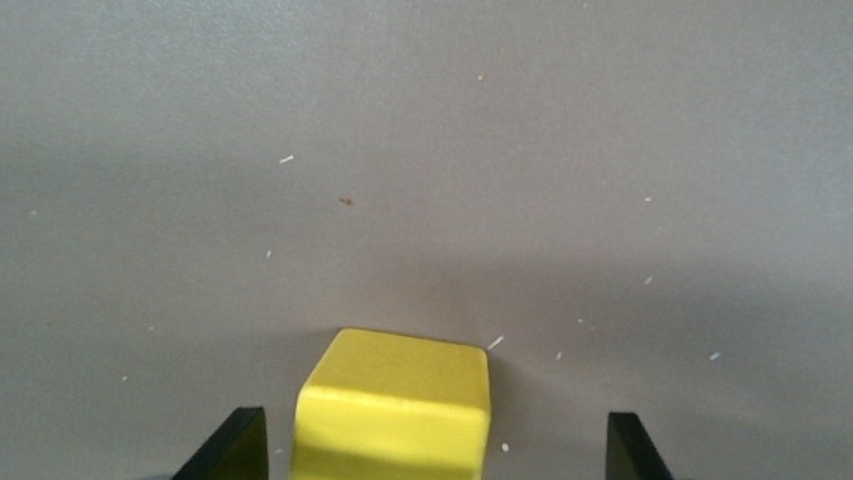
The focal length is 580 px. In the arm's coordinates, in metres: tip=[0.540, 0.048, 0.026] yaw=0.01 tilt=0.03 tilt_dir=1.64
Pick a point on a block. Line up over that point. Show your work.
Block: pixel (390, 461)
Spot straight below the gripper: (442, 426)
Offset right in the image ≈ -0.012 m
Offset up in the image ≈ -0.001 m
Image right, in the arm's axes = (cos(yaw), sin(yaw)) = (cos(0.01), sin(0.01)) = (1.000, 0.010)
Image up, in the arm's axes = (-sin(yaw), cos(yaw)) = (-0.010, 1.000)
Move = offset right × image right + offset up × image up = -0.012 × (1.000, 0.010) + (-0.001) × (-0.010, 1.000) = (-0.012, -0.001) m
New position = tip + move = (0.540, 0.048) + (-0.012, -0.001) = (0.528, 0.047) m
Length of the move = √((-0.012)² + (-0.001)²) = 0.012 m
Lined up before moving (within 0.02 m)? 0.012 < 0.02, so yes
